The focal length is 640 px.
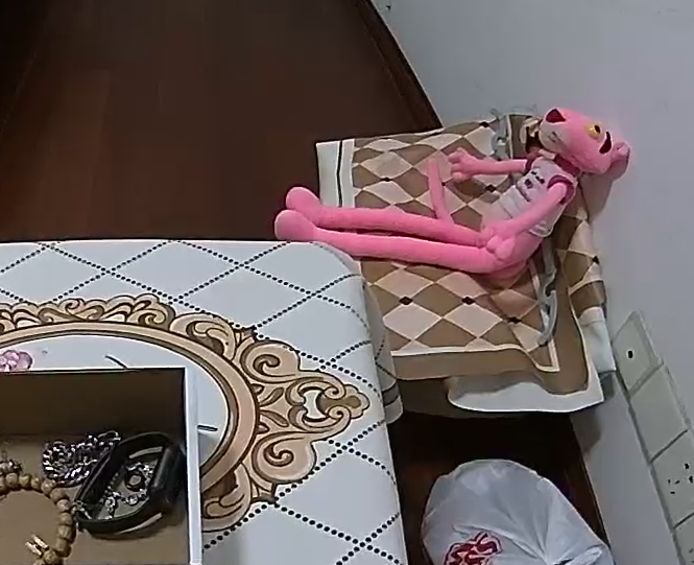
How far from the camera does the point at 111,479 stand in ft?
1.208

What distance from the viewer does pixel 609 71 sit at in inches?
31.76

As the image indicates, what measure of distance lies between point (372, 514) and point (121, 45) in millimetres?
1649

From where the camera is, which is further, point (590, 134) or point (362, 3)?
point (362, 3)

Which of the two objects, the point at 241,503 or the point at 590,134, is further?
the point at 590,134

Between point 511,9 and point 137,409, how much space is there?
0.992 meters

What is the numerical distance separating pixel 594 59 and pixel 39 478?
2.807 feet

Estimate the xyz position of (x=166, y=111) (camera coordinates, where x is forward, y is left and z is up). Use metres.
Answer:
(1.445, 0.412, 0.414)

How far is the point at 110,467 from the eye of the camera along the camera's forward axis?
0.362 meters

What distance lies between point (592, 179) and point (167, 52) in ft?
4.061

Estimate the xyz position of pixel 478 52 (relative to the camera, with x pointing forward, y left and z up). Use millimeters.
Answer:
(1219, -269, 464)

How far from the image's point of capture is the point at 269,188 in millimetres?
1301

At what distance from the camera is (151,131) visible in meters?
1.385

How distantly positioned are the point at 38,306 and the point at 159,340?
0.342 feet

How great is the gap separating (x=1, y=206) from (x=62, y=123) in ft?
1.002

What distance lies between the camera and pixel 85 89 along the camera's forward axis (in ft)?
4.859

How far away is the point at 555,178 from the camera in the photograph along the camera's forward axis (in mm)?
819

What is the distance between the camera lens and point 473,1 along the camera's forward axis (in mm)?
1209

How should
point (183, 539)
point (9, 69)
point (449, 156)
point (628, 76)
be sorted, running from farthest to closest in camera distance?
1. point (9, 69)
2. point (449, 156)
3. point (628, 76)
4. point (183, 539)

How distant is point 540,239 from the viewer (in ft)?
2.839

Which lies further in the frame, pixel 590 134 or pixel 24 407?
pixel 590 134

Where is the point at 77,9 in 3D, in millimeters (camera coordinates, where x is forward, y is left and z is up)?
(1826, 826, 917)

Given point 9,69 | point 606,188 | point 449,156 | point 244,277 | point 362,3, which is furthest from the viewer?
point 362,3
